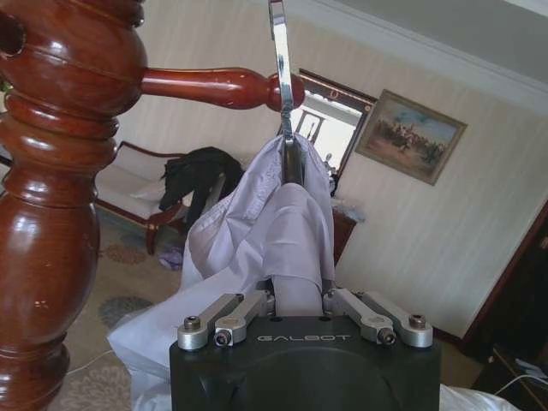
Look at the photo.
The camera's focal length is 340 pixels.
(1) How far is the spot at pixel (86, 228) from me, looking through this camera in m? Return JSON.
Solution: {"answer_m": 0.25}
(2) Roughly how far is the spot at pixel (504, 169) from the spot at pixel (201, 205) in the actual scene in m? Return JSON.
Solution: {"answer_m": 2.73}
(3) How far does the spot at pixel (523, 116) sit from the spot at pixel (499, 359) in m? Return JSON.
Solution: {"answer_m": 2.12}
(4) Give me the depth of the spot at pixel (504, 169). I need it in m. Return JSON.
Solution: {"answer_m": 3.07}
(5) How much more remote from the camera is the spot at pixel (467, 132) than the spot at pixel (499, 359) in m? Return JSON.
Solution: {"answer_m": 0.97}
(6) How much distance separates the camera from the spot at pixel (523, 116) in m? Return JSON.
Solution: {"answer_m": 2.96}
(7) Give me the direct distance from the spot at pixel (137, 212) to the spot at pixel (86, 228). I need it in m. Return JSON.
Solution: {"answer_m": 2.68}
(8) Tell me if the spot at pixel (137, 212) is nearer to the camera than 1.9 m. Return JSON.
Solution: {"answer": false}
